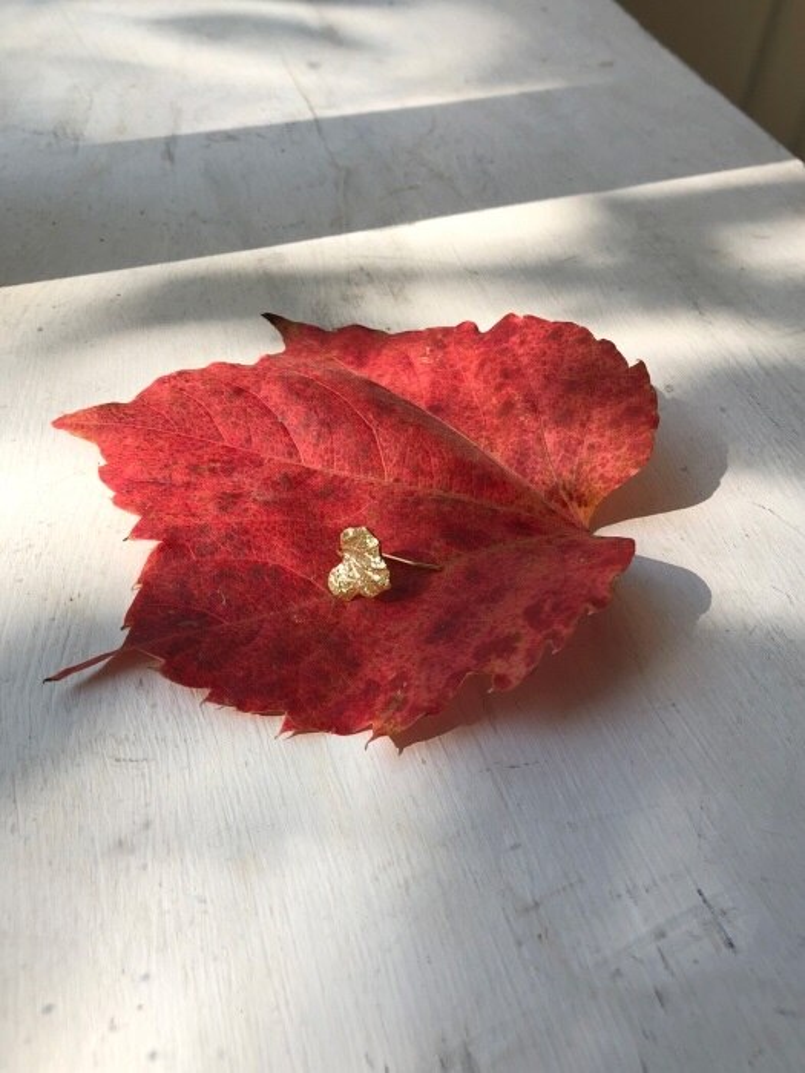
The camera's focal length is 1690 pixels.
<question>What's the z-distance of the gold nugget earring from the camera (m)? A rough figure will do. Just the number.</question>
<answer>0.22</answer>
<question>From the camera, how far is the red leaf at 391,474 (m)? A rough figure will do. Just the number.</question>
<answer>0.24</answer>
